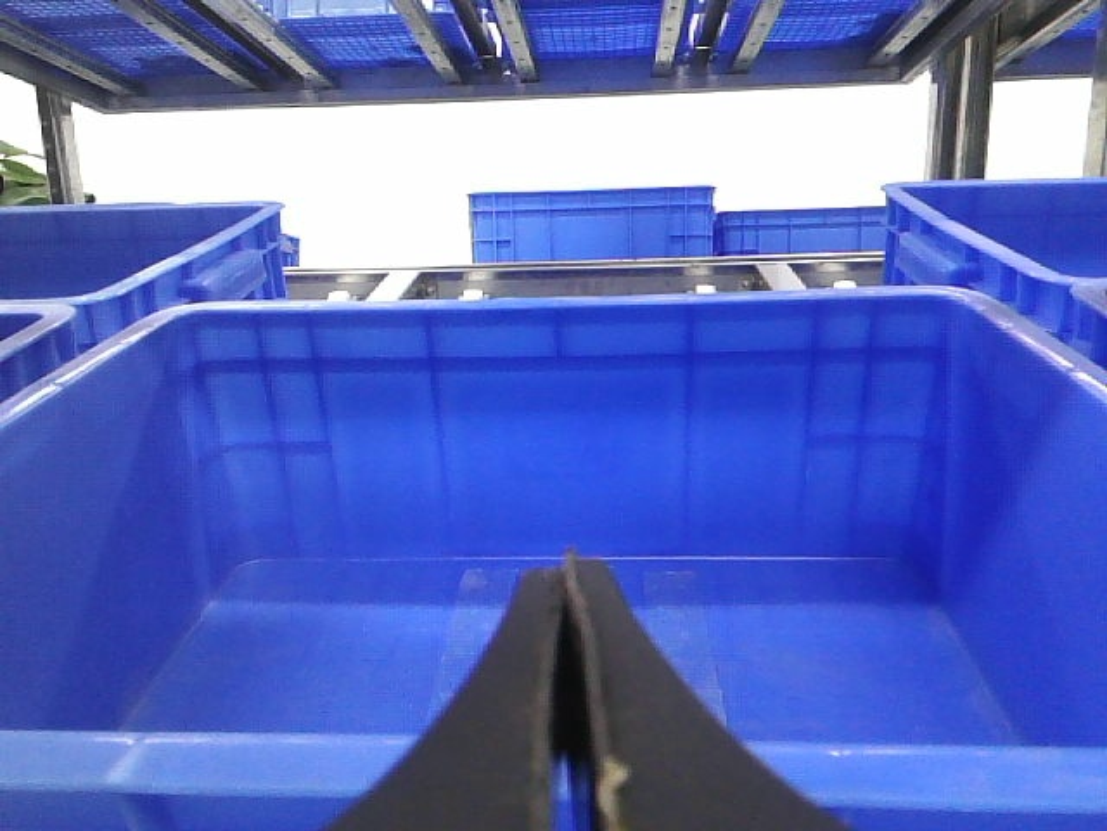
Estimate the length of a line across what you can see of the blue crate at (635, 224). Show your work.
Actual size ≈ 42.8 cm
Edge pixels: (472, 228), (714, 221)
Size in the image = sqrt((714 - 472)^2 + (228 - 221)^2) = 242 px
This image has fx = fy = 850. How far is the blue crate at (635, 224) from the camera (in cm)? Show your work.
Depth = focal length * actual size / size in the image = 850 * 42.8 / 242 = 150.3 cm
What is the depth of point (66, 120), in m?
2.029
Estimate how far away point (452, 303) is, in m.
0.455
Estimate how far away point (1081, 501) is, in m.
0.325
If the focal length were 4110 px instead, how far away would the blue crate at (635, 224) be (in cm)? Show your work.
Depth = focal length * actual size / size in the image = 4110 * 42.8 / 242 = 726.9 cm
